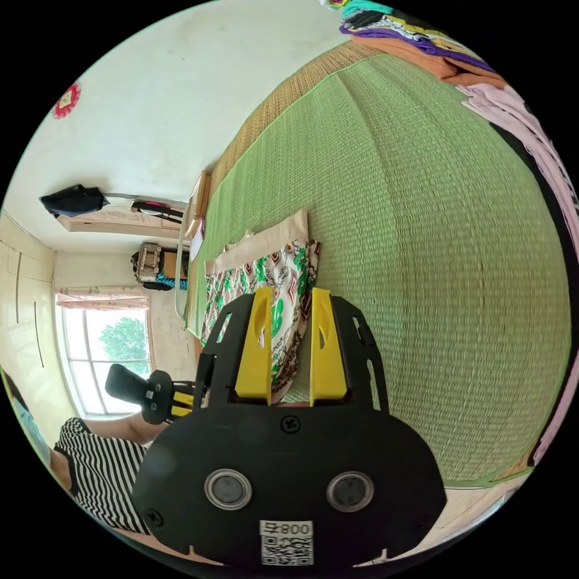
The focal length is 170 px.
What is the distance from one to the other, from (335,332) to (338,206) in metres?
0.196

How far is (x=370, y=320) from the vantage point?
0.179m

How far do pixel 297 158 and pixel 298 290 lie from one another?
27.4 cm

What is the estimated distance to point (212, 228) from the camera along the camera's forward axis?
69.4 cm

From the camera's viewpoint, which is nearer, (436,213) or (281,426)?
(281,426)

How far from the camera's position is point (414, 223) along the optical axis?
0.140m

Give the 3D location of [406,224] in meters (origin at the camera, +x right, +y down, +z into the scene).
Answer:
(0.118, -0.074, 0.146)

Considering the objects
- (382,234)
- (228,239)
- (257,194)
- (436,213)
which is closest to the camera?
(436,213)

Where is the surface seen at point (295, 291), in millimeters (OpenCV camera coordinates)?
(2, -6, 238)

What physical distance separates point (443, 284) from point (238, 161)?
72.8 cm

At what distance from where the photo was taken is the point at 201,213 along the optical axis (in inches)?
31.88

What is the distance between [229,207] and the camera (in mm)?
541

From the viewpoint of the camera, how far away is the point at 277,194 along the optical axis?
32.7 cm

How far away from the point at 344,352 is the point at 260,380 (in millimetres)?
40

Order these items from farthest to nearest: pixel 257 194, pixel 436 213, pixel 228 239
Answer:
1. pixel 228 239
2. pixel 257 194
3. pixel 436 213

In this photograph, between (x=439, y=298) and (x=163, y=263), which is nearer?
(x=439, y=298)

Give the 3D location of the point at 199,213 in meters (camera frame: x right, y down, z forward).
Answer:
(-0.524, -0.460, 0.804)

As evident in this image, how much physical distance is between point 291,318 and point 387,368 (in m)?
0.138

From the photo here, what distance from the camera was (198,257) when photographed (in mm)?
882

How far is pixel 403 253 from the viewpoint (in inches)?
5.90

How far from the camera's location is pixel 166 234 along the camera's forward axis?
1744 millimetres

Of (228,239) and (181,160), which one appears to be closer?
(228,239)

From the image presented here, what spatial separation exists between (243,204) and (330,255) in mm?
372
